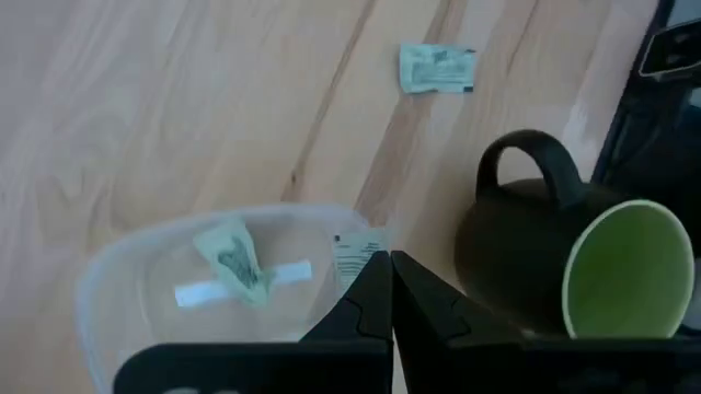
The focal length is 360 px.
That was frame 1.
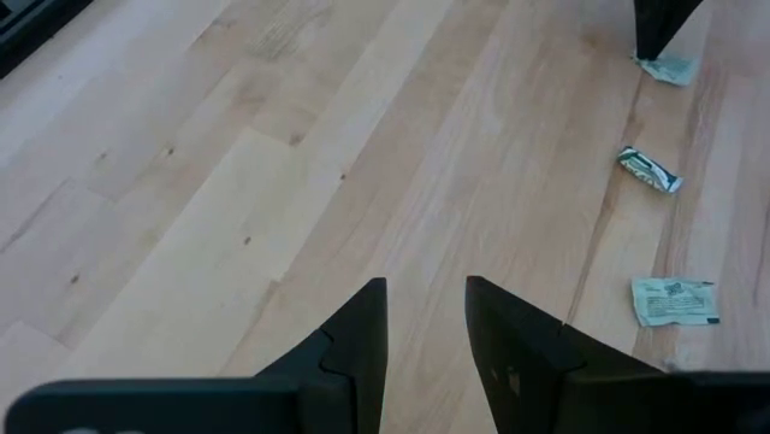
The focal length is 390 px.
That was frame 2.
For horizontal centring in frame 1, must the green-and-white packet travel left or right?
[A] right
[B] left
[A]
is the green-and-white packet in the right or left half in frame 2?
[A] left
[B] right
[B]
